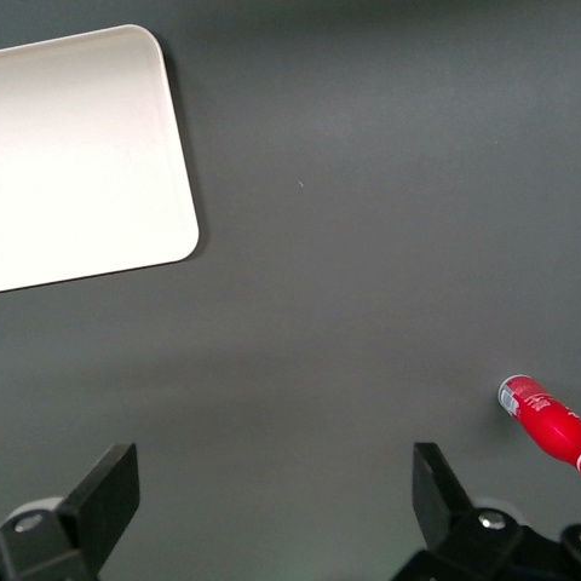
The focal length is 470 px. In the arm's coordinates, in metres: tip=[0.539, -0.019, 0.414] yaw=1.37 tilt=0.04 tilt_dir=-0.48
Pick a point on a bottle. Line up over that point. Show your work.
Bottle: pixel (556, 429)
Spot straight below the gripper: (297, 276)
Gap right in the image ≈ 0.264 m
Gap up in the image ≈ -0.147 m
Image right, in the arm's axes = (cos(yaw), sin(yaw)) = (cos(1.37), sin(1.37)) = (0.199, 0.980)
Image up, in the arm's axes = (-sin(yaw), cos(yaw)) = (-0.980, 0.199)
Move = gap right × image right + gap up × image up = 0.264 × (0.199, 0.980) + (-0.147) × (-0.980, 0.199) = (0.197, 0.229) m
Target = tip + move = (0.539, -0.019) + (0.197, 0.229) = (0.736, 0.210) m
Distance to move = √(0.197² + 0.229²) = 0.302 m
Already lined up (within 0.02 m)? 0.302 ≥ 0.02, so no
